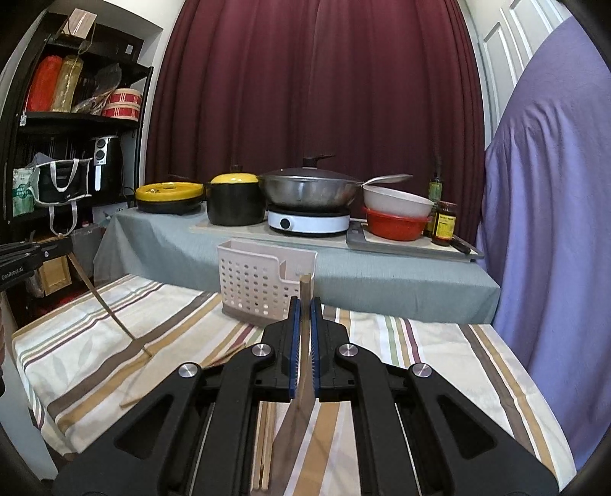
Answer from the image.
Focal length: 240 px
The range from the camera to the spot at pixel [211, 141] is 106.3 cm.
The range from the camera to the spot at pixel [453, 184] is 76.8 cm.
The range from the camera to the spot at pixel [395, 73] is 80.2 cm.
